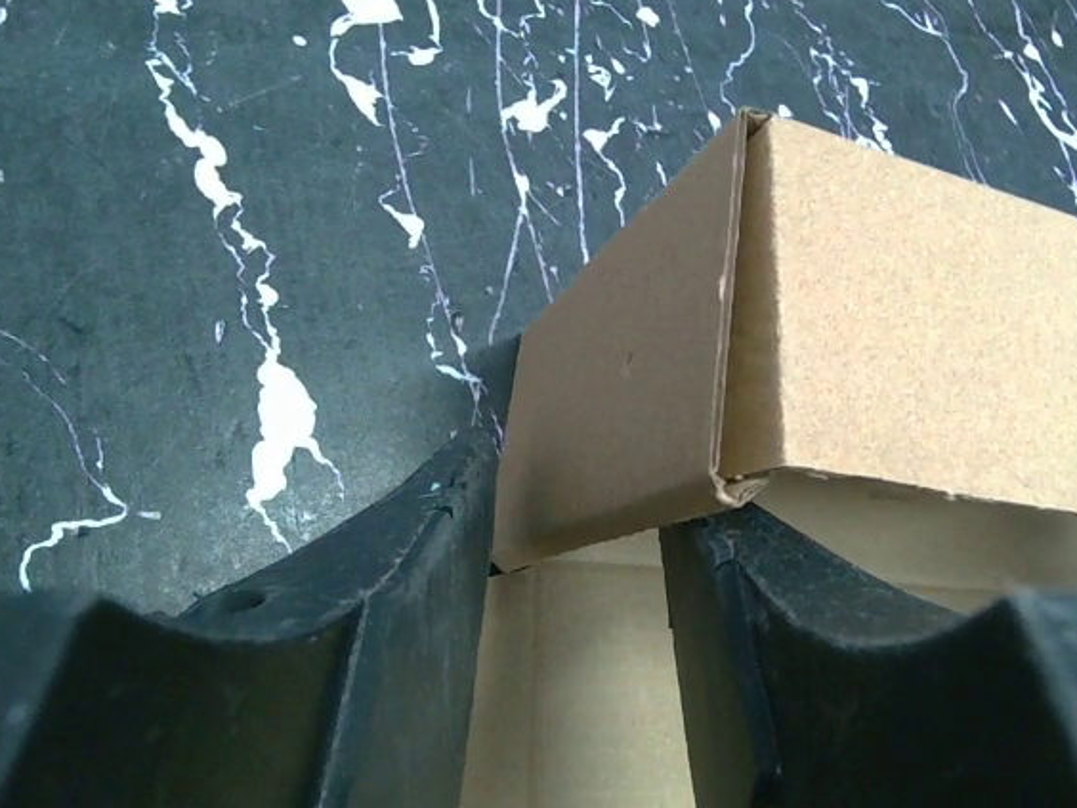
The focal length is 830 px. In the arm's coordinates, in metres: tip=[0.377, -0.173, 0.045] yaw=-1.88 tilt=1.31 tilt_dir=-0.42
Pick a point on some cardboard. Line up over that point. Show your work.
Cardboard: pixel (1070, 411)
Where the gripper would land: (573, 455)
Gap right in the image ≈ 0.050 m
Gap up in the image ≈ -0.004 m
Image right, in the arm's axes = (cos(yaw), sin(yaw)) = (cos(-1.88), sin(-1.88)) = (-0.304, -0.953)
Image up, in the arm's axes = (-sin(yaw), cos(yaw)) = (0.953, -0.304)
Move = gap right × image right + gap up × image up = 0.050 × (-0.304, -0.953) + (-0.004) × (0.953, -0.304) = (-0.019, -0.046) m
Goal = tip + move = (0.377, -0.173) + (-0.019, -0.046) = (0.358, -0.219) m
Distance to move = √((-0.019)² + (-0.046)²) = 0.050 m
Already lined up (within 0.02 m)? 0.050 ≥ 0.02, so no
